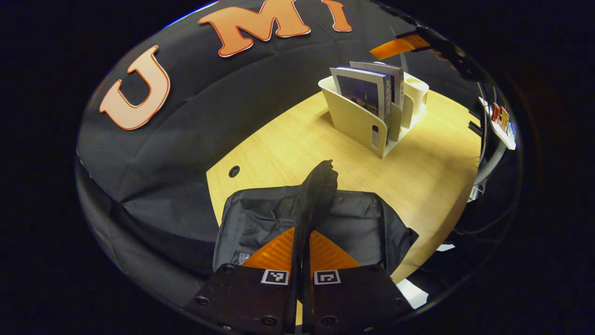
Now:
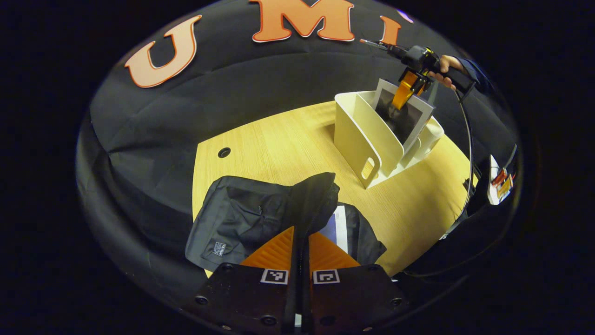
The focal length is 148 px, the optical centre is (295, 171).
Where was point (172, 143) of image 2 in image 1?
[181, 177]
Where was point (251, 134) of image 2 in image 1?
[254, 146]
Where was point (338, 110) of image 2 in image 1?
[327, 95]
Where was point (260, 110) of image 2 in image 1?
[253, 121]
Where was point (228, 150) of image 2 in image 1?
[236, 168]
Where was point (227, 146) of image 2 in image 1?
[234, 165]
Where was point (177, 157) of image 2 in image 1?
[191, 190]
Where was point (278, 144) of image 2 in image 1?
[283, 146]
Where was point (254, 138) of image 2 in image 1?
[258, 148]
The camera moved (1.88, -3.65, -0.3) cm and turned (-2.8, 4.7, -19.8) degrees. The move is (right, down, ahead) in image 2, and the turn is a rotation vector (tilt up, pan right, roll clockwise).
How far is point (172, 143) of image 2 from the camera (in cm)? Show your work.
Match in image 1: (181, 177)
Lens distortion: too large to triangulate
Depth ~ 50.1 cm
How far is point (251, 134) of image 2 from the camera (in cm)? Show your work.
Match in image 1: (254, 146)
Lens distortion: too large to triangulate
Depth ~ 59.3 cm
